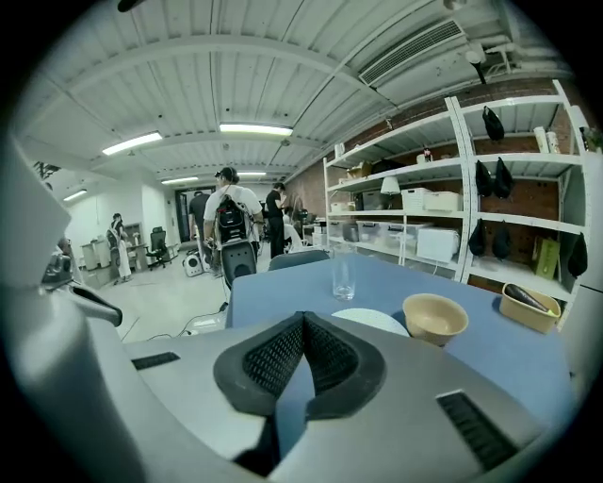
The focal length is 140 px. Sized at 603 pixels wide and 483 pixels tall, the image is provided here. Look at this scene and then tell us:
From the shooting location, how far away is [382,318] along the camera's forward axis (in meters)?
0.233

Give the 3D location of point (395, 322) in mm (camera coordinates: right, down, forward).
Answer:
(168, 147, 216)

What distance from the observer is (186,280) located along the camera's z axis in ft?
7.194

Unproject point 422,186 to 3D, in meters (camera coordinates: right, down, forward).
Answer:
(1.504, -0.716, 1.436)

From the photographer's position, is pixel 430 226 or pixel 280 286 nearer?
pixel 280 286

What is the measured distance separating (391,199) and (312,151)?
3068 mm

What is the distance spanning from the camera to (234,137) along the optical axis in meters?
2.249

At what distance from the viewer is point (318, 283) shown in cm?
42.7

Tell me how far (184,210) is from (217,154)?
124.89 inches

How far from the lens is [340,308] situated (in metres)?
0.296

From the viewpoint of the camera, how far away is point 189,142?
1939 mm

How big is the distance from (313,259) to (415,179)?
176.9cm

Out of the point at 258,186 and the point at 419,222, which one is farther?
the point at 258,186

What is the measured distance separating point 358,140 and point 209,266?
3749 millimetres

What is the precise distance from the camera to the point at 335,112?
78.13 inches

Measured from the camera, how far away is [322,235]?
2.875 meters

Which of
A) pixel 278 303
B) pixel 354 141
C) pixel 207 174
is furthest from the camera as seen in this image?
pixel 207 174
